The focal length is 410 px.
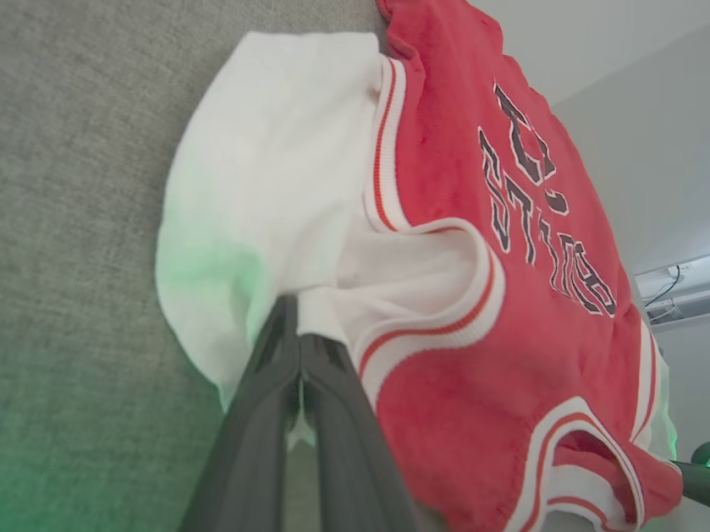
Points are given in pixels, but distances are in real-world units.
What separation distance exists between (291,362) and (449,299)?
0.044 m

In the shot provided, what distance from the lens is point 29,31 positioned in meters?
0.076

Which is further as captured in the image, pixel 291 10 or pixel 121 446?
pixel 291 10

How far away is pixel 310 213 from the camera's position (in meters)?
0.112

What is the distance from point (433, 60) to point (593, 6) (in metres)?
0.583

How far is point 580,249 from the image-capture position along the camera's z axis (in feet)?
1.014

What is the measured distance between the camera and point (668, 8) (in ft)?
1.998

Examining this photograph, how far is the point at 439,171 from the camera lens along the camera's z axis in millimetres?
162

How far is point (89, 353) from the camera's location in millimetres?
71

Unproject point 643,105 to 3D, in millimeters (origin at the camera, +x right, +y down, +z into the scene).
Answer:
(538, -302, 826)

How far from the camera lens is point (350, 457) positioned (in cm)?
6.3

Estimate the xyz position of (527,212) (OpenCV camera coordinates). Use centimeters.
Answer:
(9.8, -3.1, 25.1)

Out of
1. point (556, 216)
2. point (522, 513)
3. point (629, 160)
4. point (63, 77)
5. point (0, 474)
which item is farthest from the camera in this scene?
point (629, 160)

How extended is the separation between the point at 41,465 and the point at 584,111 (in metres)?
0.970

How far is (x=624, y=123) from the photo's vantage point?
0.867m

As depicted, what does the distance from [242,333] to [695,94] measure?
3.328 ft

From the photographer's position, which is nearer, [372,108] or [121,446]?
[121,446]

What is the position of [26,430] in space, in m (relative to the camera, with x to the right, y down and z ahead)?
(-0.055, 0.028, 0.062)

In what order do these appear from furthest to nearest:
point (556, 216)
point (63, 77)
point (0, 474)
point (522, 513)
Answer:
point (556, 216) > point (522, 513) > point (63, 77) > point (0, 474)

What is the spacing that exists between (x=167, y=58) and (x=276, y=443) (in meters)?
0.093

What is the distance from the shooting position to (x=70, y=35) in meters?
0.082

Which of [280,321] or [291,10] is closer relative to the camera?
[280,321]

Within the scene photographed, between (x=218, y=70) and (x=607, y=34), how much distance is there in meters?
0.724
